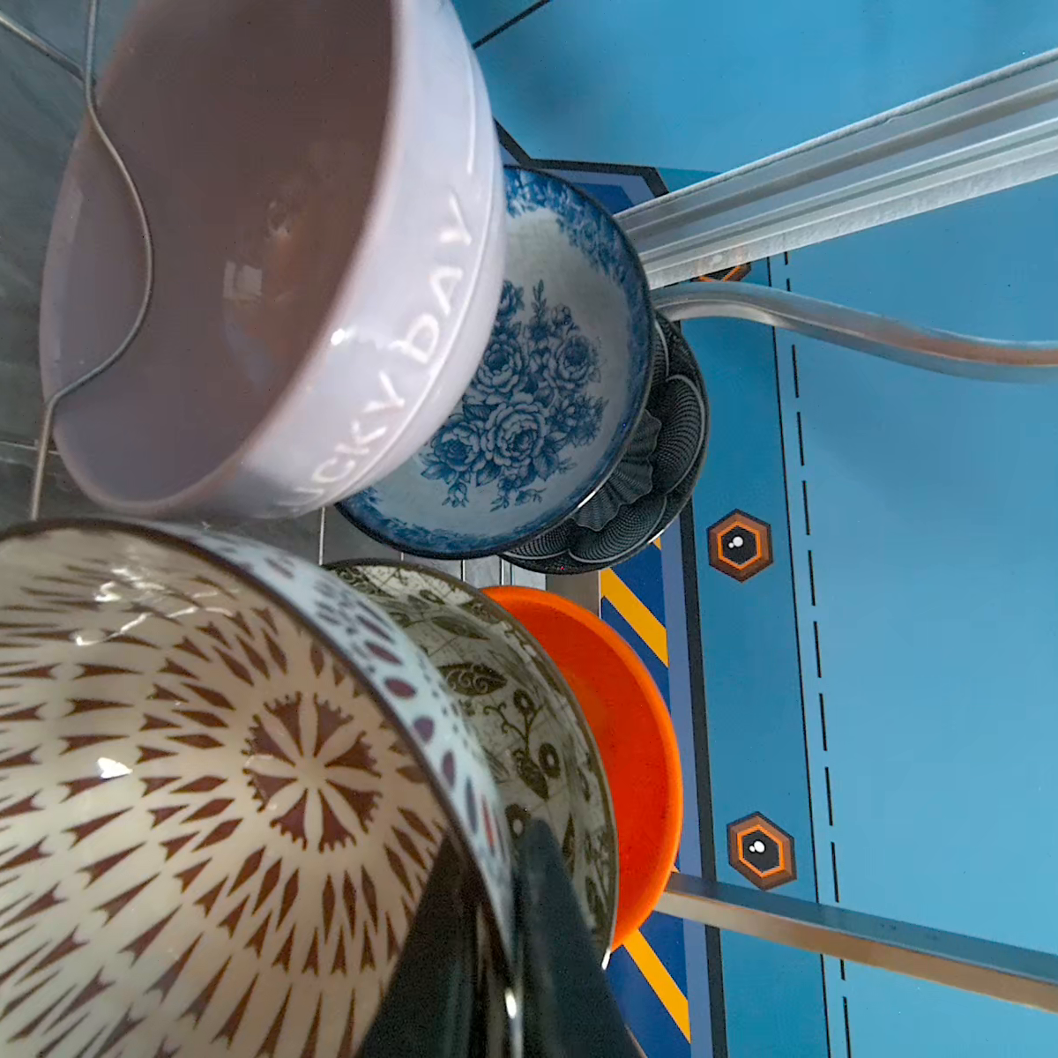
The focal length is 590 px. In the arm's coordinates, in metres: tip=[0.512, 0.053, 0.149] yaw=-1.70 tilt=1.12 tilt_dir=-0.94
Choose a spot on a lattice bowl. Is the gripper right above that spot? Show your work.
Lattice bowl: pixel (150, 778)
Where the gripper would land: (264, 798)
Gap right in the image: about -0.015 m
Gap up in the image: about 0.004 m
Image right, in the arm's axes = (cos(yaw), sin(yaw)) = (cos(-1.70), sin(-1.70)) = (-0.129, -0.992)
Image up, in the arm's axes = (-sin(yaw), cos(yaw)) = (0.992, -0.129)
Move = gap right * image right + gap up * image up = -0.015 * (-0.129, -0.992) + 0.004 * (0.992, -0.129) = (0.006, 0.014) m
Goal = tip + move = (0.512, 0.053) + (0.006, 0.014) = (0.518, 0.067) m
Distance to move = sqrt(0.006^2 + 0.014^2) = 0.015 m
Lined up (within 0.02 m)? 0.015 < 0.02, so yes
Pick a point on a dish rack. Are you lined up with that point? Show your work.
Dish rack: pixel (1000, 962)
Where the gripper would land: (264, 798)
Gap right in the image: about 0.204 m
Gap up in the image: about -0.068 m
Image right, in the arm's axes = (cos(yaw), sin(yaw)) = (cos(-1.70), sin(-1.70)) = (-0.129, -0.992)
Image up, in the arm's axes = (-sin(yaw), cos(yaw)) = (0.992, -0.129)
Move = gap right * image right + gap up * image up = 0.204 * (-0.129, -0.992) + (-0.068) * (0.992, -0.129) = (-0.094, -0.194) m
Goal = tip + move = (0.512, 0.053) + (-0.094, -0.194) = (0.418, -0.141) m
Distance to move = sqrt((-0.094)^2 + (-0.194)^2) = 0.216 m
Lined up (within 0.02 m)? 0.216 >= 0.02, so no
